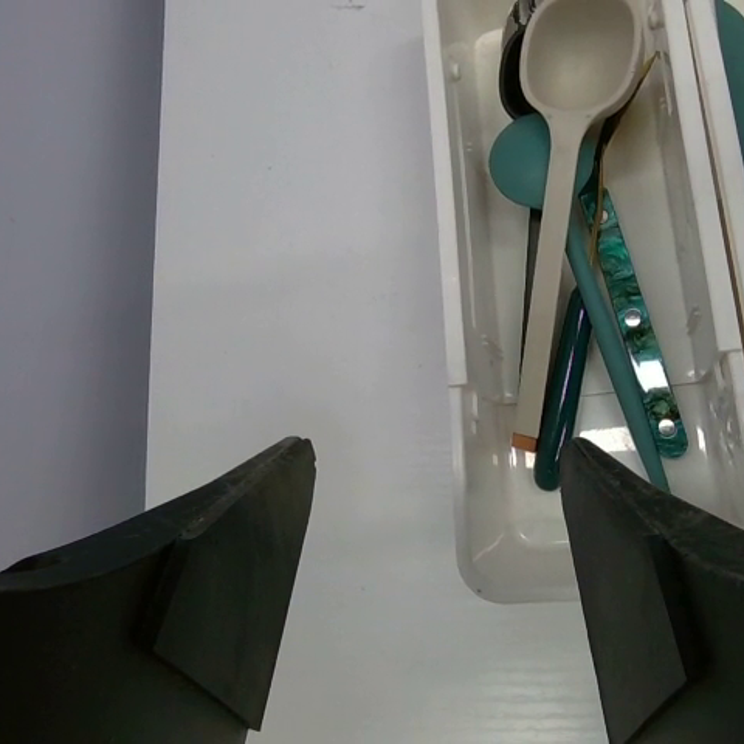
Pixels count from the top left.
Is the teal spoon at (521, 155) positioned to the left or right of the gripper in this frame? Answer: Right for the teal spoon at (521, 155).
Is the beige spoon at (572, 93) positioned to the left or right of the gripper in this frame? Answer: Right for the beige spoon at (572, 93).
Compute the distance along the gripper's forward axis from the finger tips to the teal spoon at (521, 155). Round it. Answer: It's 0.14 m.
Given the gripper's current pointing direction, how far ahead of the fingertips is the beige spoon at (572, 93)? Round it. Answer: 0.15 m.
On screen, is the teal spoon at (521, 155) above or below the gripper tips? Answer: In the shot, the teal spoon at (521, 155) is above the gripper tips.
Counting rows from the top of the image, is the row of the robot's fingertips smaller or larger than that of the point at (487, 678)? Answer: The row number is smaller for the robot's fingertips.
